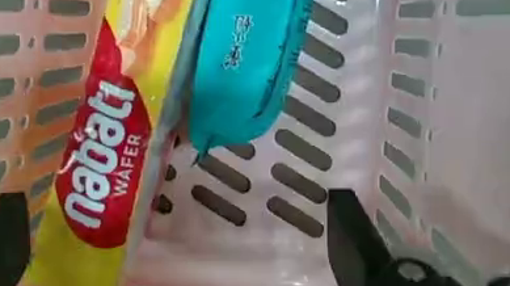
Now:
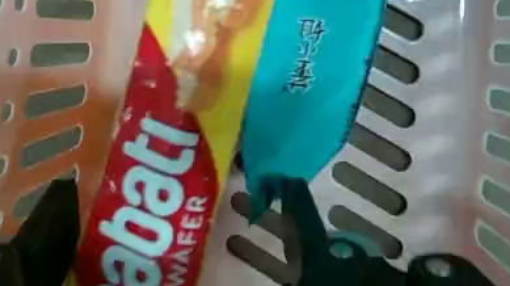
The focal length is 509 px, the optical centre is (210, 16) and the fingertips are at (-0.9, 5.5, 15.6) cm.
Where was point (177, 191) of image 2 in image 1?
[120, 130]
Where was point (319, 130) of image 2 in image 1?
[243, 97]
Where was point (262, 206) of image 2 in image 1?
[202, 152]
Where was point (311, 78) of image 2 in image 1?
[240, 59]
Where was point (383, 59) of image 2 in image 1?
[315, 48]
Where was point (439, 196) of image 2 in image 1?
[356, 156]
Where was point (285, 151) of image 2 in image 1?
[216, 113]
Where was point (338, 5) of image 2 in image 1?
[262, 5]
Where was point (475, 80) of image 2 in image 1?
[383, 67]
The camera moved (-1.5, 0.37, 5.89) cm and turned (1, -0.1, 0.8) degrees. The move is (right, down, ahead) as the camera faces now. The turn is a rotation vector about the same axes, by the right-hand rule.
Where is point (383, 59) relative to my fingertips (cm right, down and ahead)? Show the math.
Same point in image 1: (315, 48)
Lens distortion: small
With the camera's turn undone = (315, 48) rotated by (-1, 0.1, -0.8) degrees = (317, 55)
Parallax in x = 317 - 383 = -66 px
Pixels from centre = 317 - 210 = 107 px
Depth = (focal length × move right - pixels from centre × move ahead) / parallax = (509 × (-1.5) - 107 × 5.89) / (-66) = (-763.5 - 630.23) / (-66) = -1393.73 / (-66) = 21.1 cm
Right of the camera = (x - centre x) × depth / focal length = (383 - 210) × 21.1 / 509 = 7.2 cm
Down from the camera = (y - centre y) × depth / focal length = (59 - 16) × 21.1 / 509 = 1.8 cm
From the fingertips = (right, down, depth) - fingertips = (7.2, 1.8, 21.1) - (-0.9, 5.5, 15.6) = (8.1, -3.7, 5.5) cm
Between the fingers? no
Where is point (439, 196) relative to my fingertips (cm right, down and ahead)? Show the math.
Same point in image 1: (356, 156)
Lens distortion: small
With the camera's turn undone = (356, 156) rotated by (-1, 0.1, -0.8) degrees = (360, 164)
Parallax in x = 360 - 439 = -79 px
Pixels from centre = 360 - 210 = 150 px
Depth = (focal length × move right - pixels from centre × move ahead) / parallax = (509 × (-1.5) - 150 × 5.89) / (-79) = (-763.5 - 883.5) / (-79) = -1647 / (-79) = 20.8 cm
Right of the camera = (x - centre x) × depth / focal length = (439 - 210) × 20.8 / 509 = 9.4 cm
Down from the camera = (y - centre y) × depth / focal length = (196 - 16) × 20.8 / 509 = 7.4 cm
From the fingertips = (right, down, depth) - fingertips = (9.4, 7.4, 20.8) - (-0.9, 5.5, 15.6) = (10.3, 1.9, 5.2) cm
Between the fingers? no
